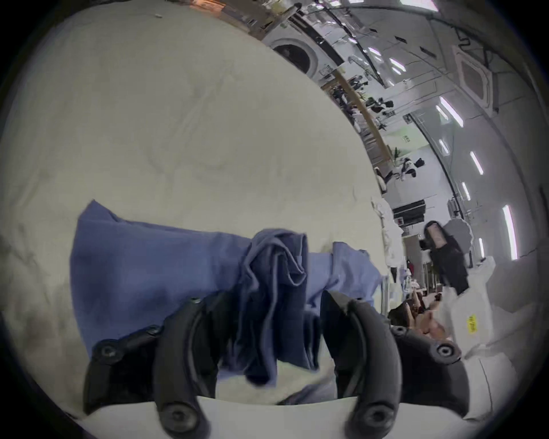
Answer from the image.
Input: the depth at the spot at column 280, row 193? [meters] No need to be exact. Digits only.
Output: 0.22
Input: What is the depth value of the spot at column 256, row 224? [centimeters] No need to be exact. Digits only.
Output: 18
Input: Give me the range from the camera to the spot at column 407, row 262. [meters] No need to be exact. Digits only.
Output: 2.45
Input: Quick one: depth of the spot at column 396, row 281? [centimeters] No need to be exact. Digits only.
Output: 62
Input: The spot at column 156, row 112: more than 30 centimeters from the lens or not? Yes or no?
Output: no
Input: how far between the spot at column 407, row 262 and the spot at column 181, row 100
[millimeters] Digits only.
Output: 3732
